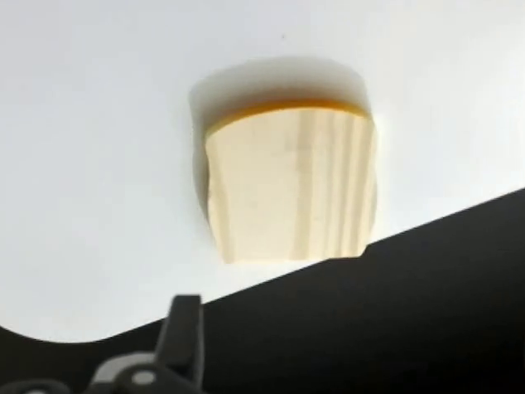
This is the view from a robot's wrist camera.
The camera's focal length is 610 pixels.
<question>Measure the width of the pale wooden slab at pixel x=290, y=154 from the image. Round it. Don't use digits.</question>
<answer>Six centimetres.</answer>
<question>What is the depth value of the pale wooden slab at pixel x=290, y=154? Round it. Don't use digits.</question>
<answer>Twenty-two centimetres.</answer>
